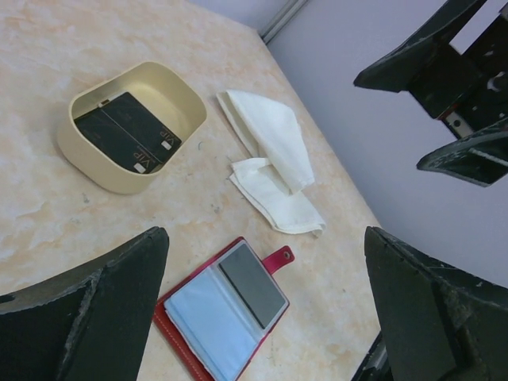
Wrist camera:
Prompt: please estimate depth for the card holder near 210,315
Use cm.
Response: 32.8 centimeters

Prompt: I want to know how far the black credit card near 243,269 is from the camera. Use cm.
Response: 38.6 centimeters

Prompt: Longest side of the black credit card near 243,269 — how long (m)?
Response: 0.085 meters

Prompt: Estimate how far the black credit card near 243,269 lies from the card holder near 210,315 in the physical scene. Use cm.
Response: 7.2 centimeters

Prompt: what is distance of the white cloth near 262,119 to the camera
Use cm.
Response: 58.0 centimeters

